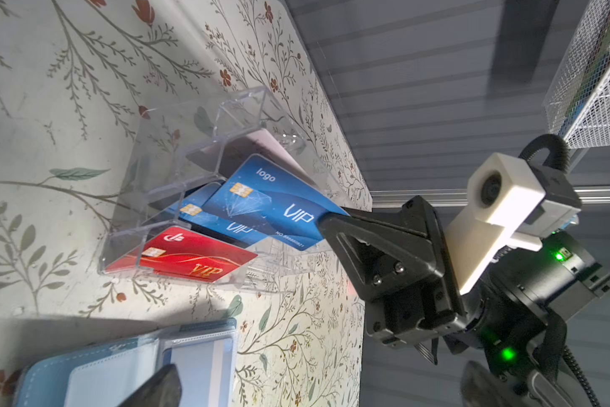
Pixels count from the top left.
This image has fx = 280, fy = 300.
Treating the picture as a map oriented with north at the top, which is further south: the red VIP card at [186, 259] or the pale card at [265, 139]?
the red VIP card
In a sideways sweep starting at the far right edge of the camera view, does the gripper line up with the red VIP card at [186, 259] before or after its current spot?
after
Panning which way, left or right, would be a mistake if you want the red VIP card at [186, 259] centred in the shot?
right
